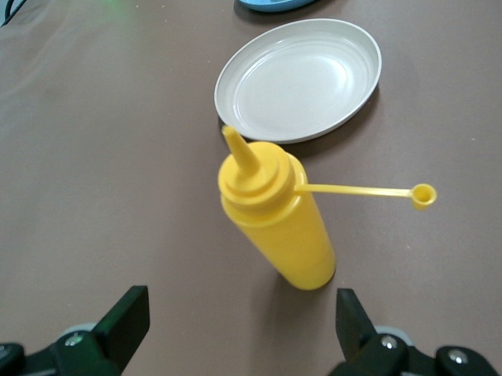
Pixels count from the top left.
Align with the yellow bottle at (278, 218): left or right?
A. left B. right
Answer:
B.
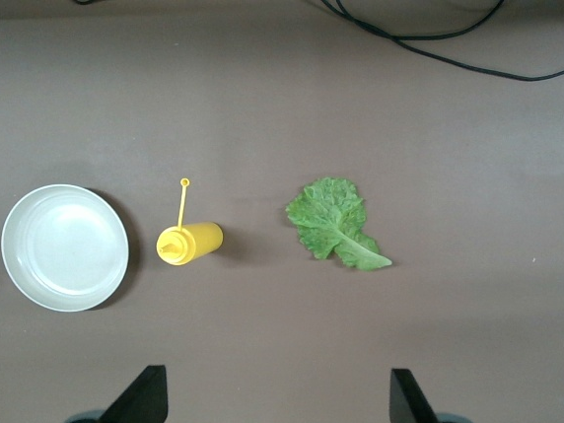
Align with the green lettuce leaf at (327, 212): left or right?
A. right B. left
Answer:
A.
